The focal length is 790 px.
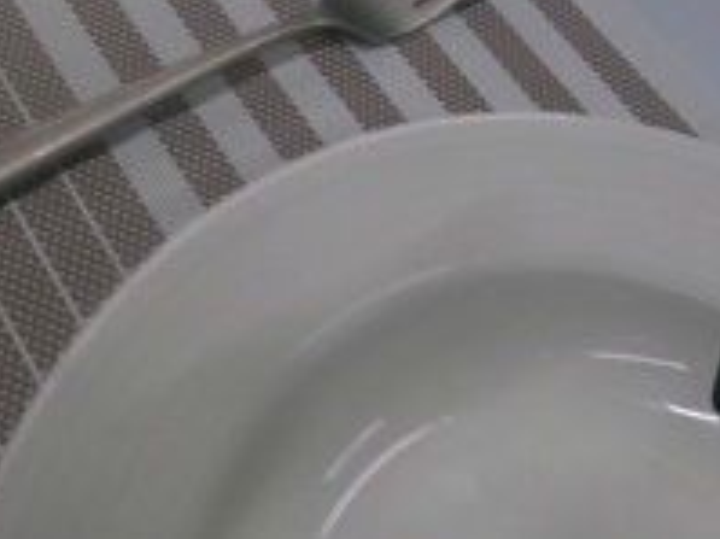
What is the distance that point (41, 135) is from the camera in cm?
17.0

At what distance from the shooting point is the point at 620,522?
15.4cm

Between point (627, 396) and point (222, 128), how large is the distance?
0.107 metres

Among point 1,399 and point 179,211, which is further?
point 179,211

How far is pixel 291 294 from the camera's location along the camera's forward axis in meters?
0.134

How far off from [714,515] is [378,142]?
0.324ft

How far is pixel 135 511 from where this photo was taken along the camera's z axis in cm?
11.1

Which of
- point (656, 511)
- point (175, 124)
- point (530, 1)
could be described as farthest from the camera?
point (530, 1)

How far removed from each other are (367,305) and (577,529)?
6.0 cm

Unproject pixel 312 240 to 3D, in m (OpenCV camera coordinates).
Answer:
(-0.009, -0.005, 0.139)

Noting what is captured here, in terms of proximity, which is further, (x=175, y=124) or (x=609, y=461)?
(x=175, y=124)

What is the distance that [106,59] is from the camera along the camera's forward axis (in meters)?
0.187

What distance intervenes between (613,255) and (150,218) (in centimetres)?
9.6

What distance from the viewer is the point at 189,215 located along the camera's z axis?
0.172m

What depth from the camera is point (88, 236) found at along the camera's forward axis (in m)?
0.164

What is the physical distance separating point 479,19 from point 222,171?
0.287ft

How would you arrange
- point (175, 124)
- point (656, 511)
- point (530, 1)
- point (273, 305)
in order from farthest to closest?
point (530, 1)
point (175, 124)
point (656, 511)
point (273, 305)

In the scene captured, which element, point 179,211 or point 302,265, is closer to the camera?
point 302,265

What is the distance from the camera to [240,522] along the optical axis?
0.407ft

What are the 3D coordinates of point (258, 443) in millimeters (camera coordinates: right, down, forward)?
(-17, 28, 126)

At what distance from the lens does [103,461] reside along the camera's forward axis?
112 millimetres

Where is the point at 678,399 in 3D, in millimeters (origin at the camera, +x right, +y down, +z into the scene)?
(64, 27, 164)

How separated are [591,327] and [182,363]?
8.3 centimetres
